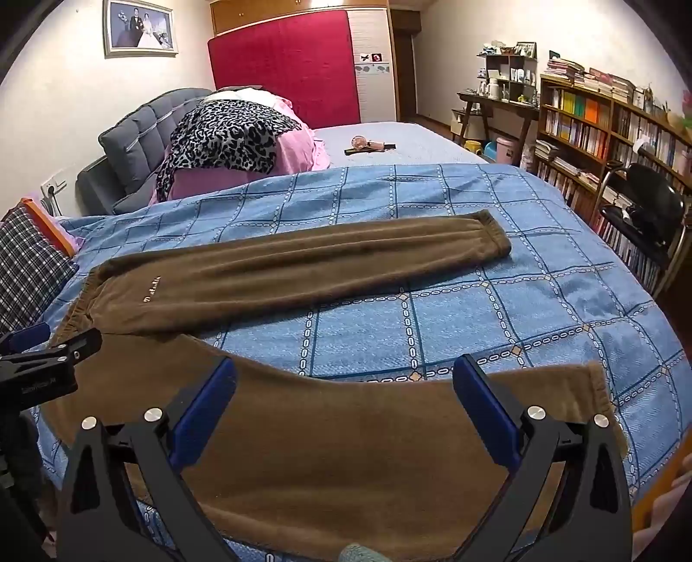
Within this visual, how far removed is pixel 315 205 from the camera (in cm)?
58.5

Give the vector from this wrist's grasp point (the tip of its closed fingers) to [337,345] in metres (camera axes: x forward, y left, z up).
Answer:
(0.194, 0.008, -0.039)

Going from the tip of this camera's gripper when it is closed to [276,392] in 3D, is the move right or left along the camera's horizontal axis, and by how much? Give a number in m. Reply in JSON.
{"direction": "left", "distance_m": 0.074}

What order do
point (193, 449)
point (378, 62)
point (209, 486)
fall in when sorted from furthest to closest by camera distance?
point (378, 62)
point (209, 486)
point (193, 449)

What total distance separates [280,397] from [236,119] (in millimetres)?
1185

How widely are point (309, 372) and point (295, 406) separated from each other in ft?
0.175

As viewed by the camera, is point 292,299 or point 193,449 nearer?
point 193,449

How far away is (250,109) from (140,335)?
1239 mm

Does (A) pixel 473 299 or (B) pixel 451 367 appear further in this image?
(A) pixel 473 299

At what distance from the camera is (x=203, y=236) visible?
558 mm

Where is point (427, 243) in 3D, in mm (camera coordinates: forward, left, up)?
(436, -144, 70)

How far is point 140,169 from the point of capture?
107.3 cm

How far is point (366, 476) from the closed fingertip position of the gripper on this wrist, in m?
0.146

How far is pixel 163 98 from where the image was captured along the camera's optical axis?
120.8cm

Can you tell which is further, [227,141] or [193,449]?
[227,141]

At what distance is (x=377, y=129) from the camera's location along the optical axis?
2004 mm

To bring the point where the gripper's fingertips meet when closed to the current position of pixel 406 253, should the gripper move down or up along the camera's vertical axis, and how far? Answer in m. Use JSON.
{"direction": "up", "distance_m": 0.087}

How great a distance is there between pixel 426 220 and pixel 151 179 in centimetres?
153.2

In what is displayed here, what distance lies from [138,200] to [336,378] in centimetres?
141.9

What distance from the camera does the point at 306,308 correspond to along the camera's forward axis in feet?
1.232

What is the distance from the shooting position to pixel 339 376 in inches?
11.46

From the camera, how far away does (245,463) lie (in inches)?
7.99

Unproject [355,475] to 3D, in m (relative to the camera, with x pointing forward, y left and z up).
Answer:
(0.190, -0.010, -0.169)

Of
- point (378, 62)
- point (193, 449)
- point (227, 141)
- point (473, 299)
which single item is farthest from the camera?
point (378, 62)

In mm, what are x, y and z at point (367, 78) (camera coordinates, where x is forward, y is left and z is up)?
(2777, -318, 2761)

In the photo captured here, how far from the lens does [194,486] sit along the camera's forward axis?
17.7cm

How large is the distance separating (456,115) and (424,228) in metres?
3.477
